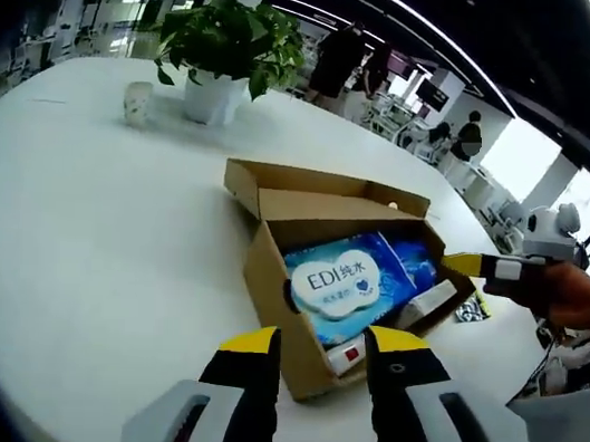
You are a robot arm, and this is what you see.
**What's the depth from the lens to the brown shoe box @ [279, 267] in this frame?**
roughly 7.2 in

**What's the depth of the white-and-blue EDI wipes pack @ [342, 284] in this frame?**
roughly 9.7 in

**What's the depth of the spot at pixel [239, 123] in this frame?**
roughly 21.8 in

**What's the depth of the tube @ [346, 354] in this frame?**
roughly 8.0 in

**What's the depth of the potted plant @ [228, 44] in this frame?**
roughly 13.1 in

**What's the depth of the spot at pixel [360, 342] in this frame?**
roughly 8.6 in

